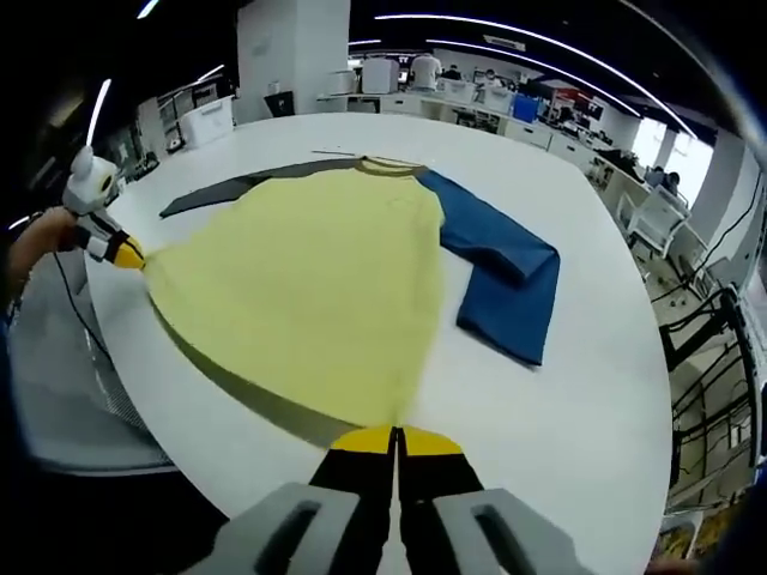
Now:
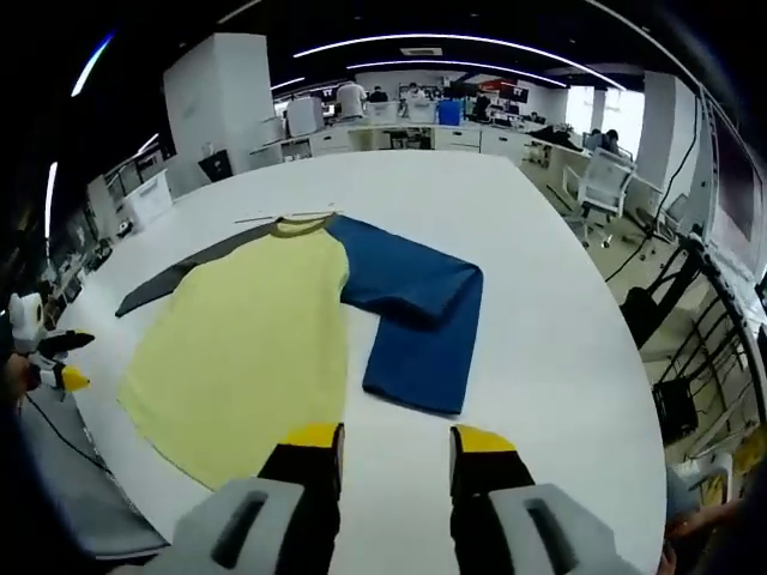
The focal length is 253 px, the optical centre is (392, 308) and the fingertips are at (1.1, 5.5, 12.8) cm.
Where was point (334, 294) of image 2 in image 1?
[434, 232]
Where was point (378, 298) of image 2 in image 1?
[476, 247]
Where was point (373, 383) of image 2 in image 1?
[469, 319]
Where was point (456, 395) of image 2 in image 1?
[537, 349]
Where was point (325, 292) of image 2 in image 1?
[422, 230]
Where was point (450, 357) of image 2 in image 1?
[533, 317]
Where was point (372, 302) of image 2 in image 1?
[468, 249]
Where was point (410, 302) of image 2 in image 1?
[506, 258]
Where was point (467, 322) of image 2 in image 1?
[547, 293]
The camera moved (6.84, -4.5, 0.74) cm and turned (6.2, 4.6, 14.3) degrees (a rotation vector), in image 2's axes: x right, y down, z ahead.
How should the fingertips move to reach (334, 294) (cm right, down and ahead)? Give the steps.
Match in image 1: (434, 232)
Lens distortion: small
Corrected for the turn = (434, 232) rotated by (-6.2, -4.6, -14.3) degrees = (397, 256)
Shift in x = 397 - 334 = 63 px
Pixels from centre = 397 - 392 = 5 px
Depth = (focal length · move right - pixels from centre · move ahead) / shift = (253 · 6.84 - 5 · 0.74) / 63 = (1730.52 - 3.7) / 63 = 1726.82 / 63 = 27.4 cm
Right of the camera = (x - centre x) · depth / focal length = (334 - 392) · 27.4 / 253 = -6.3 cm
Down from the camera = (y - centre y) · depth / focal length = (294 - 308) · 27.4 / 253 = -1.5 cm
From the fingertips = (right, down, depth) - fingertips = (-6.3, -1.5, 27.4) - (1.1, 5.5, 12.8) = (-7.4, -7.0, 14.6) cm
Would the fingertips close on that exact spot? no
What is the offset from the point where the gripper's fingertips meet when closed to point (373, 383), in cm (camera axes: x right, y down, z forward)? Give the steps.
Match in image 1: (469, 319)
Lens distortion: small
Corrected for the turn = (469, 319) rotated by (-6.2, -4.6, -14.3) degrees = (452, 329)
Shift in x = 452 - 373 = 79 px
Pixels from centre = 452 - 392 = 60 px
Depth = (focal length · move right - pixels from centre · move ahead) / shift = (253 · 6.84 - 60 · 0.74) / 79 = (1730.52 - 44.4) / 79 = 1686.12 / 79 = 21.3 cm
Right of the camera ≈ -1.7 cm
Down from the camera ≈ 6.6 cm
From the fingertips = (right, down, depth) - fingertips = (-1.7, 6.6, 21.3) - (1.1, 5.5, 12.8) = (-2.8, 1.1, 8.5) cm
Would the fingertips close on that exact spot? no
